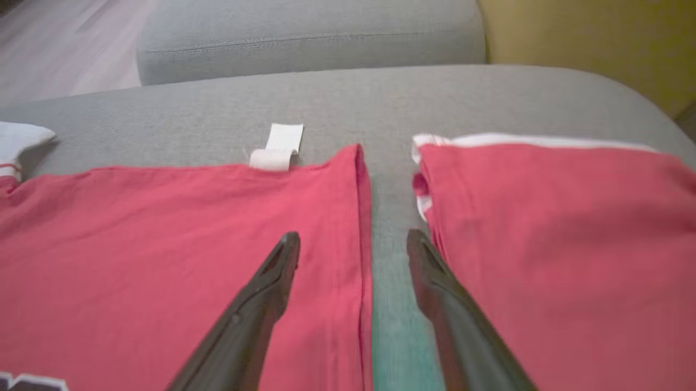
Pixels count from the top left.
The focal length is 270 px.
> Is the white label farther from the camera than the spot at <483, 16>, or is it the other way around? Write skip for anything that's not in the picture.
The spot at <483, 16>
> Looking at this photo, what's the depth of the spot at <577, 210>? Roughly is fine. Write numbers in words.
Eleven centimetres
